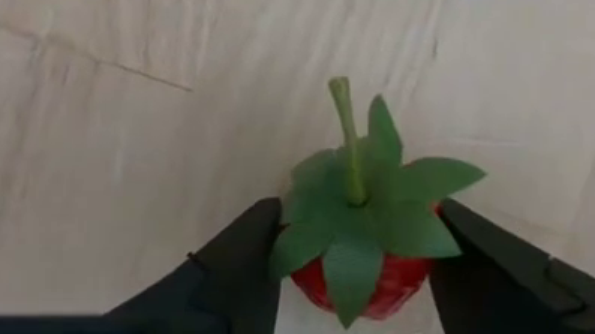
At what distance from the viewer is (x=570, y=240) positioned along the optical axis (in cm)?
11.5

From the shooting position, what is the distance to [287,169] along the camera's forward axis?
0.360 feet

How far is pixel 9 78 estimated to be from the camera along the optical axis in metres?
0.104

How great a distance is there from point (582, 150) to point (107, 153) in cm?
10.9

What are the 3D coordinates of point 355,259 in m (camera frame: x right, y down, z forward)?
(0.010, 0.016, 0.084)

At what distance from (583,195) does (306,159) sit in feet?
0.220

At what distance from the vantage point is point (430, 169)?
0.291 feet

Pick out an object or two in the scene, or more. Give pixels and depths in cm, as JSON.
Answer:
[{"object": "small red strawberry", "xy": [363, 235], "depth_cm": 8.5}]

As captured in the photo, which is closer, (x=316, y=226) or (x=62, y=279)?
(x=316, y=226)

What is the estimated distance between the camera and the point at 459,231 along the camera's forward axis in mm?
85

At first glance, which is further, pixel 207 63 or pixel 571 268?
pixel 207 63

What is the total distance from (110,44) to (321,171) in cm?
5.4

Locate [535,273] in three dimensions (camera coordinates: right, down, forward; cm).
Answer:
(3.4, 1.5, 6.9)

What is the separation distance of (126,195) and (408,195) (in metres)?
0.061

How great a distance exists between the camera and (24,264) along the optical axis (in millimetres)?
108

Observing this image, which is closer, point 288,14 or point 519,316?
point 519,316

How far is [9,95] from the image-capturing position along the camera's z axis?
0.342 feet

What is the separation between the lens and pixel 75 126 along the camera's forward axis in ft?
0.347
